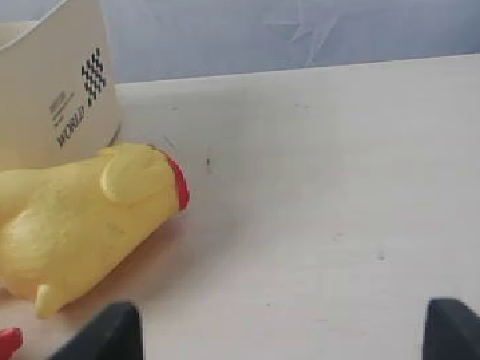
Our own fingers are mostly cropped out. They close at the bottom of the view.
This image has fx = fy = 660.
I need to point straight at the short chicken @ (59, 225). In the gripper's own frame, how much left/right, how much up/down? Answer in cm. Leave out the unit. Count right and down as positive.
(-12.3, 8.7)
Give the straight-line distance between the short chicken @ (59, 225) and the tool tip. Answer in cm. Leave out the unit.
28.1
